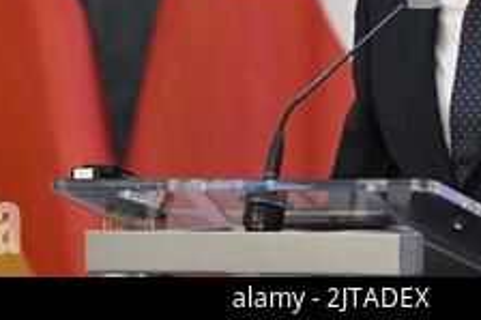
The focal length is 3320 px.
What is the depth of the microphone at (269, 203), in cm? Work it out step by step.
Edges: (398, 4), (379, 227)
True size parallel to the image plane: about 23.9 cm
Size in the image = sqrt((398 - 379)^2 + (227 - 4)^2) = 224 px
Depth = focal length * true size / size in the image = 3320 * 23.9 / 224 = 354.2 cm
